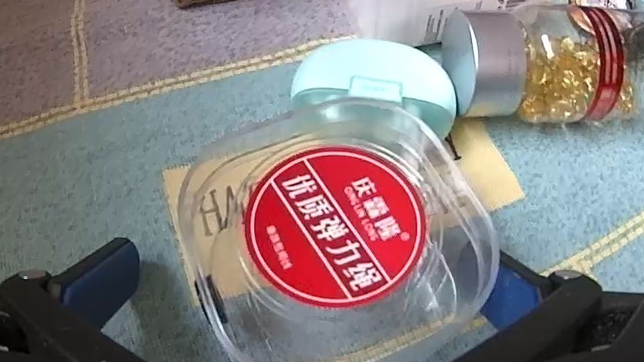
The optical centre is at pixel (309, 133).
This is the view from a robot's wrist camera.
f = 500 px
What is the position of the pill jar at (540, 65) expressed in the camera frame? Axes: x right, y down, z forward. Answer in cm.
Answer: (8.5, -2.1, 16.1)
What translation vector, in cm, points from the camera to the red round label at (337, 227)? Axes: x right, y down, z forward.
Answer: (0.9, 2.4, 11.8)
